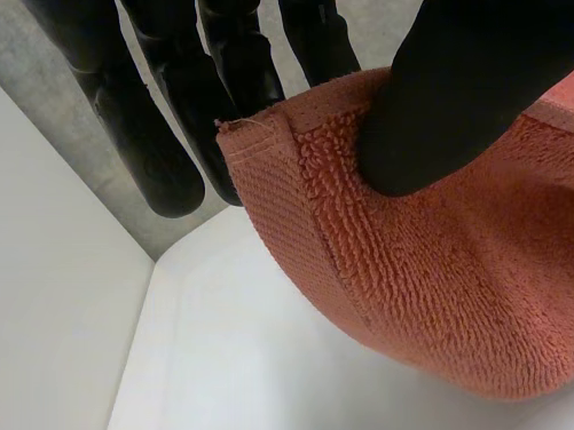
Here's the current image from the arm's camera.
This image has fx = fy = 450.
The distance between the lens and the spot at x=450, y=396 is 21.7 centimeters.
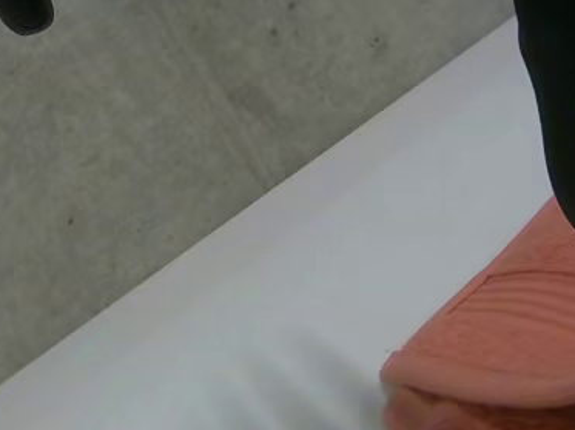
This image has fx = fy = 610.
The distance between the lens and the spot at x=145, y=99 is 65.0 centimeters.
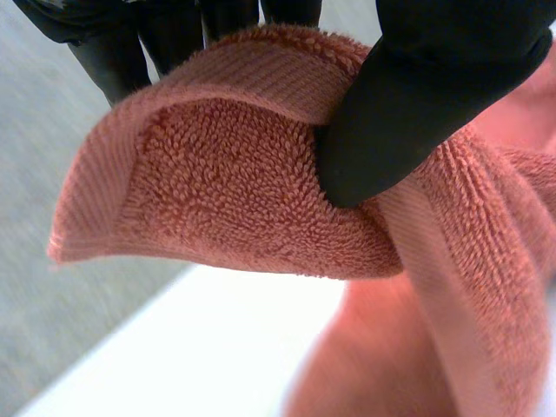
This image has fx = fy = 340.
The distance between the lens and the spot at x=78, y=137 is 57.3 centimeters.
